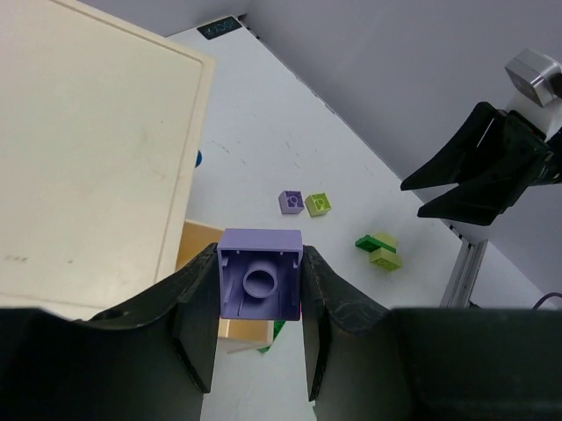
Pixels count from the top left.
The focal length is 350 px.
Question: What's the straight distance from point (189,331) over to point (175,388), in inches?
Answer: Around 0.6 in, point to point.

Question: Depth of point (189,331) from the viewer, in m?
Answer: 0.088 m or so.

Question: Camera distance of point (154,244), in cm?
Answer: 20.8 cm, roughly.

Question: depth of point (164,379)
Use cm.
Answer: 7.0 cm.

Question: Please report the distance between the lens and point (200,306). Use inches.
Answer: About 3.9 in.

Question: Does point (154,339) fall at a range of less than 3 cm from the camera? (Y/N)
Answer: N

